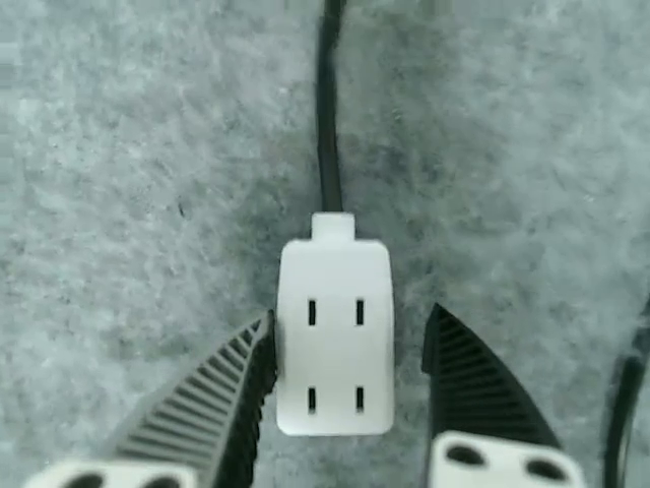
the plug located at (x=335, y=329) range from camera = 11.4 centimetres
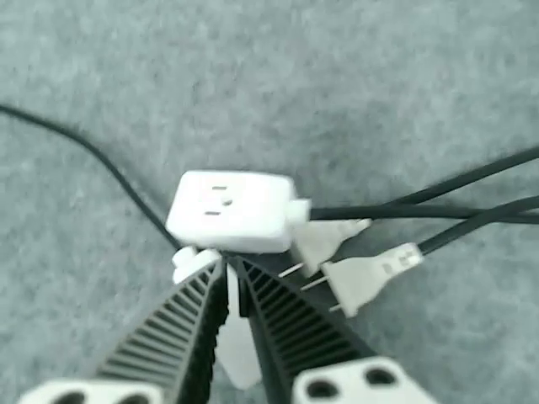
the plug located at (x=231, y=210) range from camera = 14.9 centimetres
